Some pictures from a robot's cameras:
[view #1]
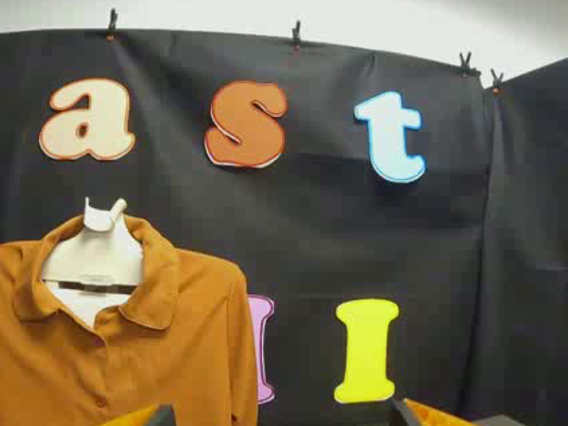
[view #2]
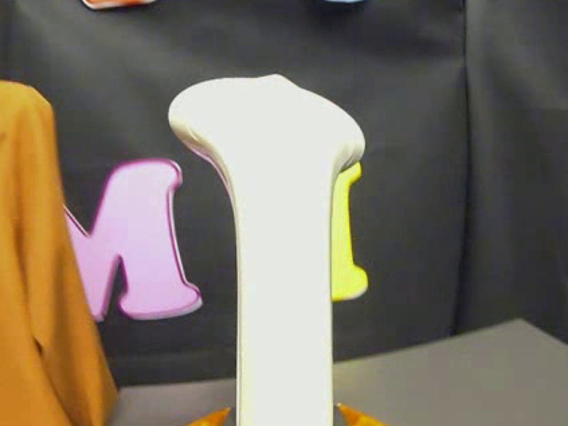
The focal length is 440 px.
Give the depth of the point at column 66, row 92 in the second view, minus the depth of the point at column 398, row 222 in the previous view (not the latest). -42.8 centimeters.
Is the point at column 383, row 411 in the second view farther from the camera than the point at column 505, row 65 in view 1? No.
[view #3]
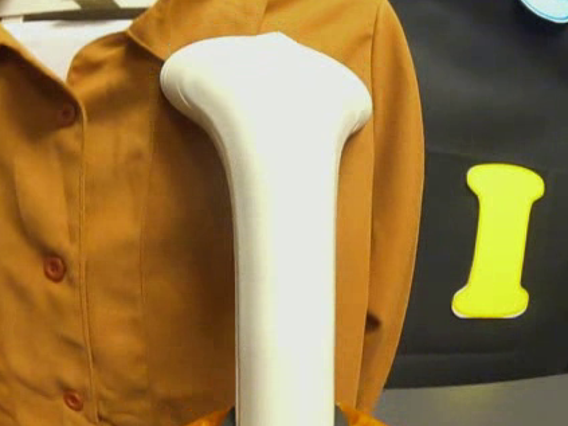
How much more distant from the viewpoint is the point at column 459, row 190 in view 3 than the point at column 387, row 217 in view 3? 45.2 centimeters.
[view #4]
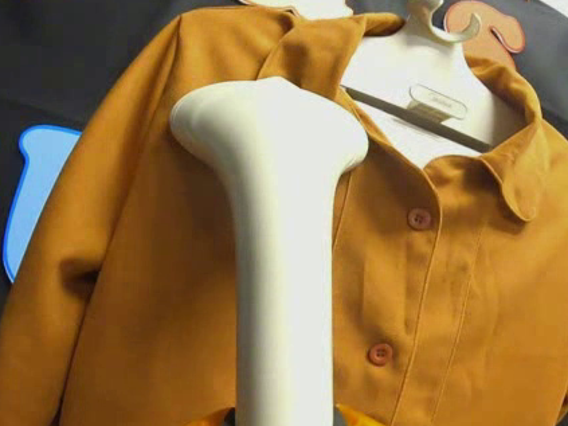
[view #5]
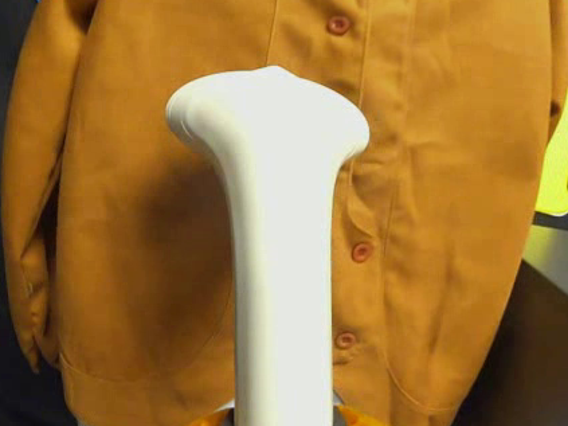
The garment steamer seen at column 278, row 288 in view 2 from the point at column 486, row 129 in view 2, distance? 87.1 centimeters.
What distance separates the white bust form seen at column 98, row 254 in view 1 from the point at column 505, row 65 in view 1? 144.6 centimeters.
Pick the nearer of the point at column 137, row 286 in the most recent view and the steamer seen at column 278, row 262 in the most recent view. The steamer seen at column 278, row 262 in the most recent view.
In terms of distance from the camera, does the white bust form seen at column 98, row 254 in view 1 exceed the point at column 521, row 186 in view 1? No.
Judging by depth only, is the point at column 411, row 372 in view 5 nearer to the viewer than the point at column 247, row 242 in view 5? No.
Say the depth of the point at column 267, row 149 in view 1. 104.7 centimeters.
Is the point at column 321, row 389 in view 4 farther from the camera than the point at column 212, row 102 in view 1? No.
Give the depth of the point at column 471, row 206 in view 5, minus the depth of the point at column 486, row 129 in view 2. -54.5 centimeters.
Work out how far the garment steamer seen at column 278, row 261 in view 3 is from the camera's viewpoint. 12.4 centimeters.
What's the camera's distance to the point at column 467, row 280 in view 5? 30.7 centimeters.
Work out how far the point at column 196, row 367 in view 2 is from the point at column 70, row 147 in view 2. 53.4 centimeters.
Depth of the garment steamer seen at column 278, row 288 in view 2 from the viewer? 12.3 centimeters.
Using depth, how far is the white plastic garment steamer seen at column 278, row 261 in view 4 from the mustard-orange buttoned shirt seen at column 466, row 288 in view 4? 19.0 centimeters.
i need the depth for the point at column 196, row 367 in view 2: 80.7 centimeters.
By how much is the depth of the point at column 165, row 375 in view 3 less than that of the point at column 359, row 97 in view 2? 57.4 centimeters.
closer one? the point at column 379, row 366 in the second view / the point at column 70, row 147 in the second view The point at column 379, row 366 in the second view.
